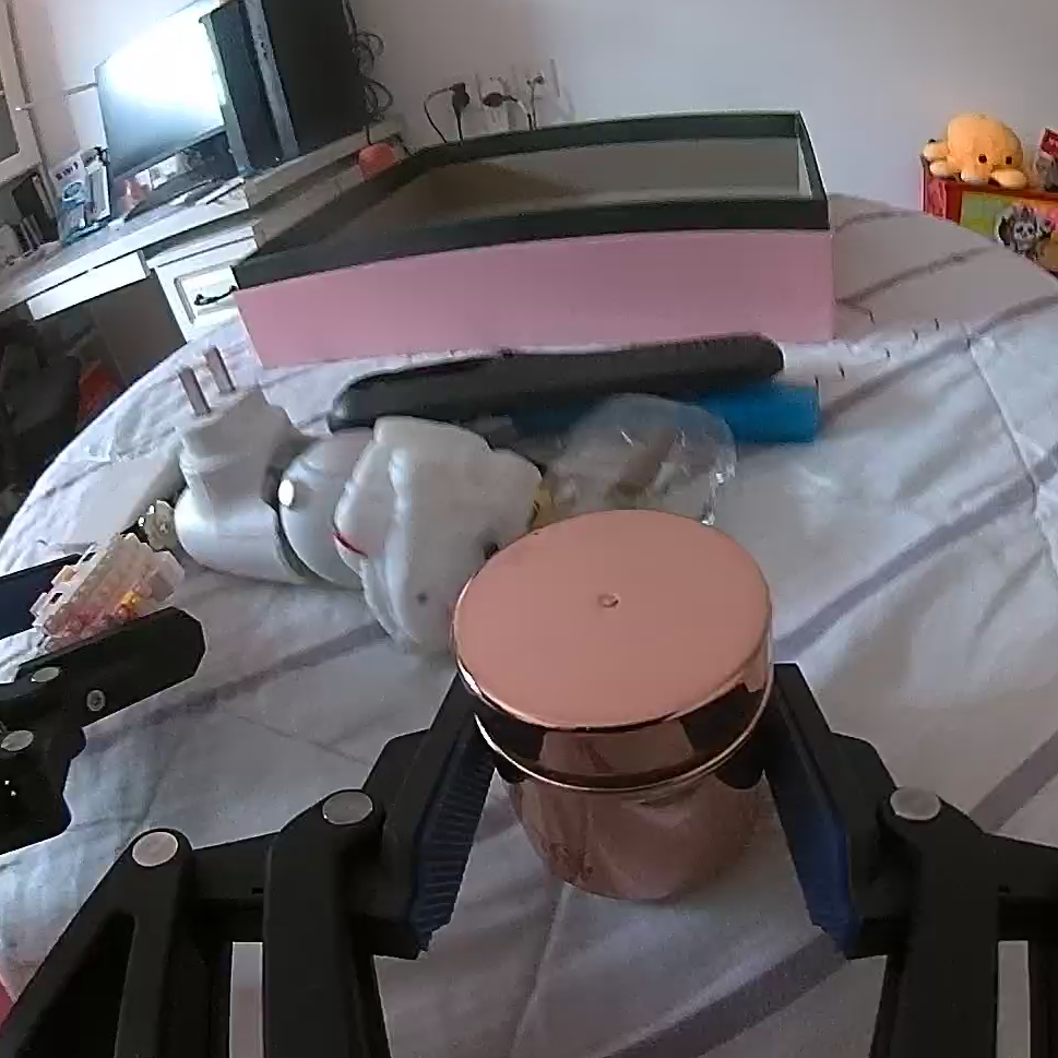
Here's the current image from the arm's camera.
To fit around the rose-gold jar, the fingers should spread 4 cm.
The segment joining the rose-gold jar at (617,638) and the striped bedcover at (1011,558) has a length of 12 cm.
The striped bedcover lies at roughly 15 cm from the camera.
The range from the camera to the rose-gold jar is 9 cm.
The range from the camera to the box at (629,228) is 24 cm.
